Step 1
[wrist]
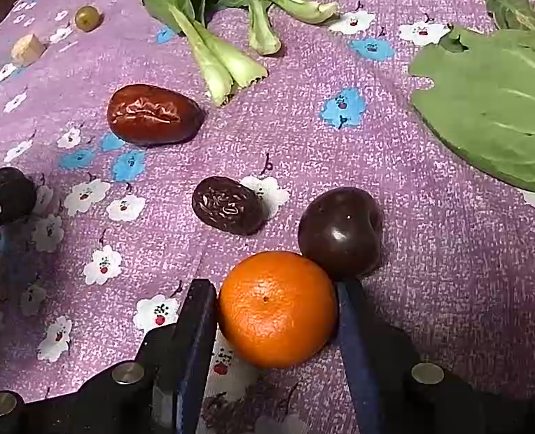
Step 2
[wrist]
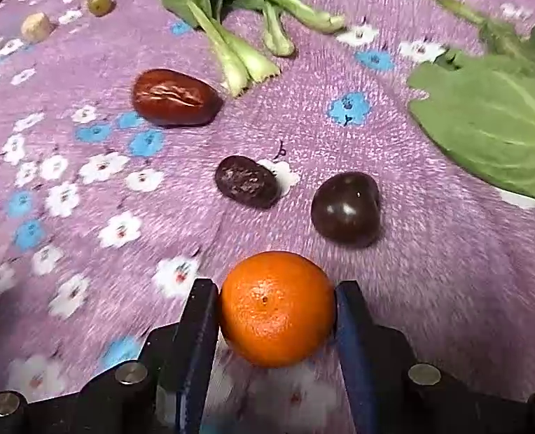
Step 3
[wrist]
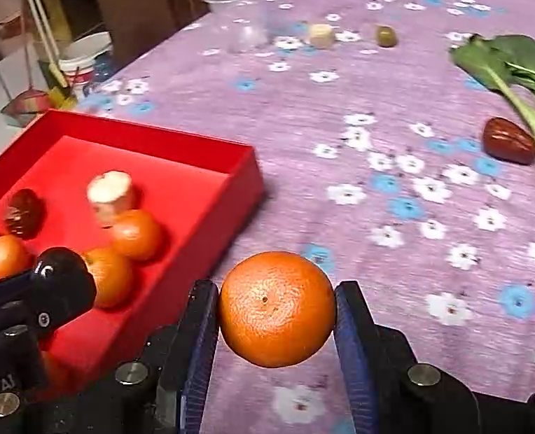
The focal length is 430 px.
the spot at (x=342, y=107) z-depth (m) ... 0.37
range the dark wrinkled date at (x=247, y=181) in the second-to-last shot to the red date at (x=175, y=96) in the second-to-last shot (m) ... 0.07
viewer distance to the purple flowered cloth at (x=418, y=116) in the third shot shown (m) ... 0.35
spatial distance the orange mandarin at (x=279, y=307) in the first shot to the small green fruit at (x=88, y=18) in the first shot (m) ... 0.34
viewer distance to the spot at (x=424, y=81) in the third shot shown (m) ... 0.38
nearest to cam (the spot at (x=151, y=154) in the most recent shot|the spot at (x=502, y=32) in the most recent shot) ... spot at (x=151, y=154) in the most recent shot
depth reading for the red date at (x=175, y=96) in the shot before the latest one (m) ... 0.20
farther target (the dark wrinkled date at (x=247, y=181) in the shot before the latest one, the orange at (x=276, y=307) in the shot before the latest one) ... dark wrinkled date
